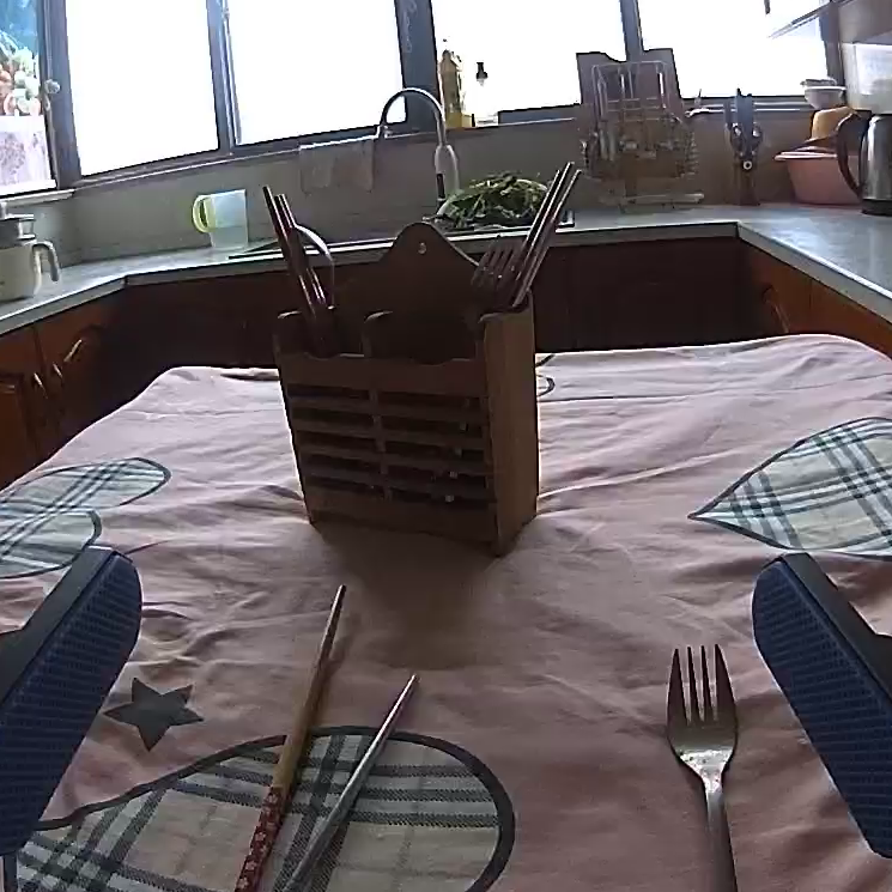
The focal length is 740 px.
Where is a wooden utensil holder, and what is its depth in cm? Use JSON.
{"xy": [396, 446], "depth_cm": 43.1}
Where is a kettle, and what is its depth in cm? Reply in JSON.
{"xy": [881, 137], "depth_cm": 134.6}
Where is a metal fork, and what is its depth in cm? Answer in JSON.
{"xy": [702, 726], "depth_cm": 24.9}
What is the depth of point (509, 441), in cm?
41.6
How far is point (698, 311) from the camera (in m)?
1.48
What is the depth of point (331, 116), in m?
2.29
